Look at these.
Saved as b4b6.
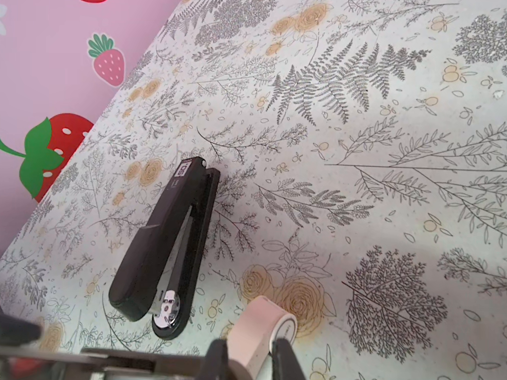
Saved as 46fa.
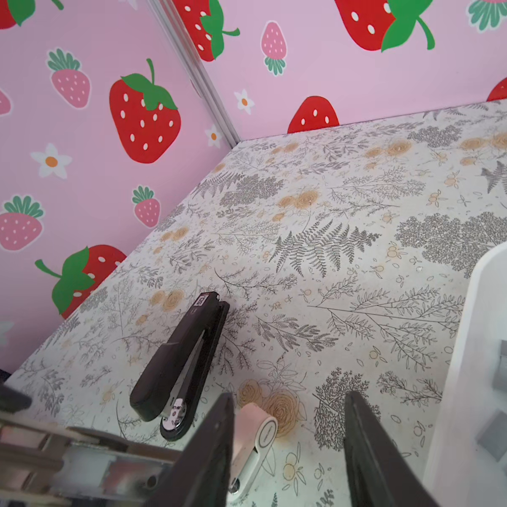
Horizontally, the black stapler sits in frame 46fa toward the left.
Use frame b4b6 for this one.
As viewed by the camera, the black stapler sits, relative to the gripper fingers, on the left.
